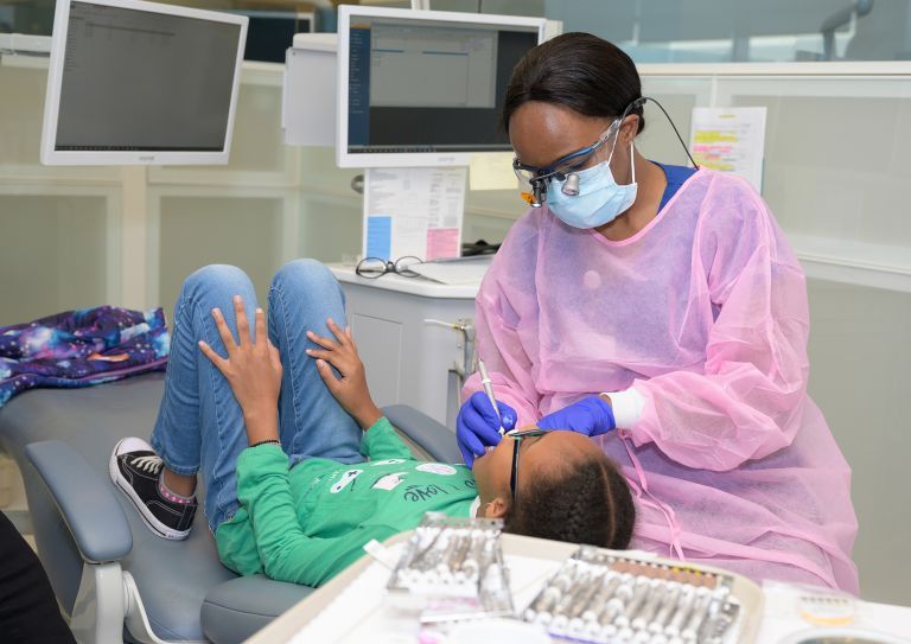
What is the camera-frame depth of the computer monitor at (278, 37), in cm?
348.2
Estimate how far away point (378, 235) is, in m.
2.31
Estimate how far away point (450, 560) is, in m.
0.74
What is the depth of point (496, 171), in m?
2.37
